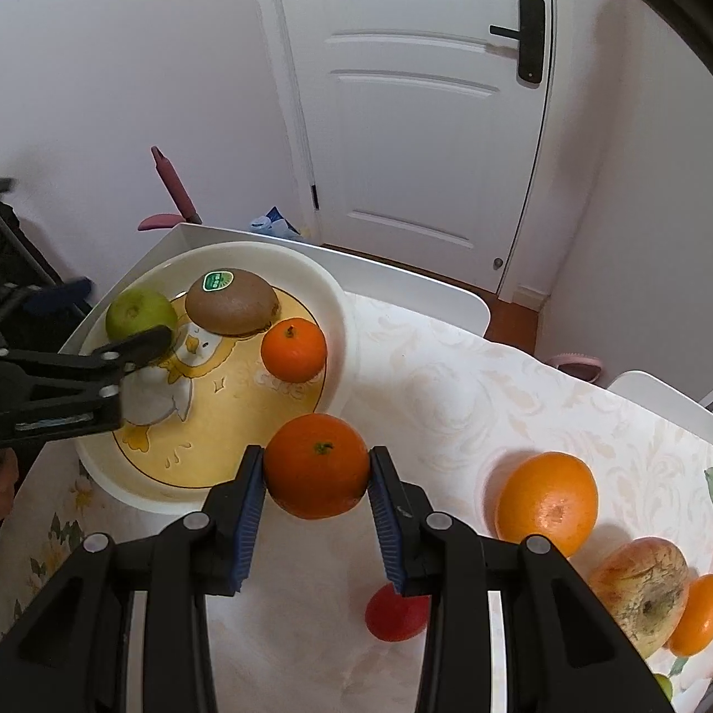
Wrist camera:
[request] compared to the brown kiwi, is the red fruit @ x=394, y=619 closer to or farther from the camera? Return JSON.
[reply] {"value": "closer"}
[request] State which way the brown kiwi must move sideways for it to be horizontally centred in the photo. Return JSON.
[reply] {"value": "right"}
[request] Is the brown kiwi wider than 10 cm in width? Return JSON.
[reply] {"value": false}
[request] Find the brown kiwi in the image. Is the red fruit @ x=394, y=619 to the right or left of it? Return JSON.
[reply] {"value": "right"}
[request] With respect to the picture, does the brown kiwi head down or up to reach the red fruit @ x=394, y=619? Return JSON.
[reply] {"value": "down"}
